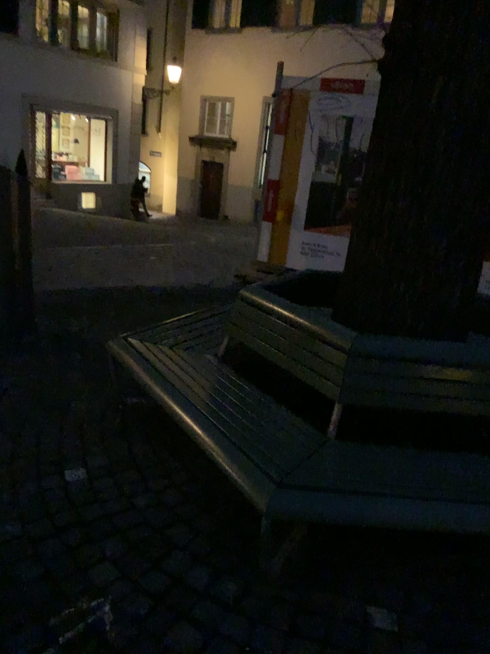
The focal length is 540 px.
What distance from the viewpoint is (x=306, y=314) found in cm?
240

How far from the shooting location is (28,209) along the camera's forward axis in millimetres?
3545

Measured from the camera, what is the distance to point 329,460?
6.03 feet

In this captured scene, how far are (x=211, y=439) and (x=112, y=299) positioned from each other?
315 centimetres

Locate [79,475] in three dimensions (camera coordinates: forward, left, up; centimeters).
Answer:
(221, 67, -63)

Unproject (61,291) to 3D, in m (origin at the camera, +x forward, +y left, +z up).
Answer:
(4.75, 1.60, 0.25)

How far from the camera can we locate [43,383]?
306cm

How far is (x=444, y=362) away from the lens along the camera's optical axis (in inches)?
79.3

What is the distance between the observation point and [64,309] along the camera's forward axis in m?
4.35

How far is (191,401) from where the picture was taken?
2.09 metres

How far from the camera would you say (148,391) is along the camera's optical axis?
227 centimetres

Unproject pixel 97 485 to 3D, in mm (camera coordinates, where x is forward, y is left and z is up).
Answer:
(2152, 584, -657)

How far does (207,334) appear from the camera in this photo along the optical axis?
10.1ft

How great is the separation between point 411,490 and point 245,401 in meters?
0.76
